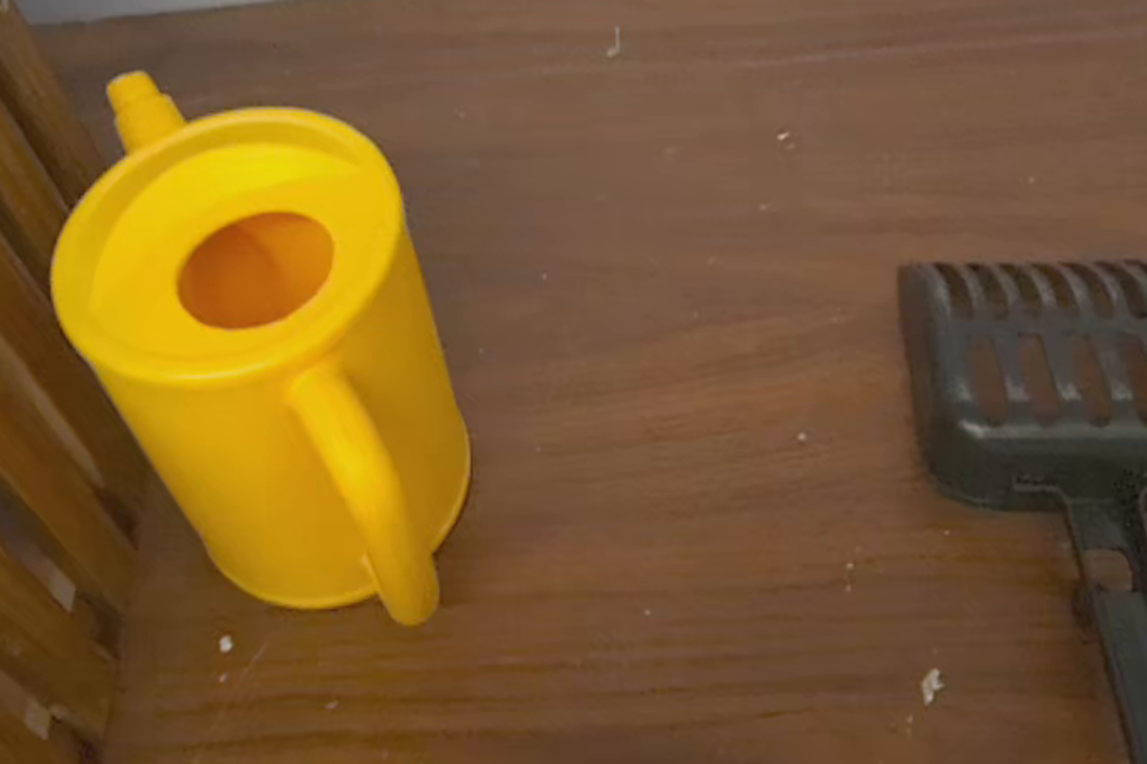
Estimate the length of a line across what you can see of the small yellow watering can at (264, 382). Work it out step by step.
Real size ≈ 14.5 cm
Edges: (191, 123), (327, 606)
Apparent size = √((327 - 191)² + (606 - 123)²) = 502 px
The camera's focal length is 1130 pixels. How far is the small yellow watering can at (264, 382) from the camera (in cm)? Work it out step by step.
Distance from the camera = focal length × real size / apparent size = 1130 × 14.5 / 502 = 32.6 cm
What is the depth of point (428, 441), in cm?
35.3
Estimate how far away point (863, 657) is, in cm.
35.0
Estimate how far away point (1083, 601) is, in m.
0.34
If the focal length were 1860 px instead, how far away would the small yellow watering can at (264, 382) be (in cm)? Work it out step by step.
Distance from the camera = focal length × real size / apparent size = 1860 × 14.5 / 502 = 53.7 cm
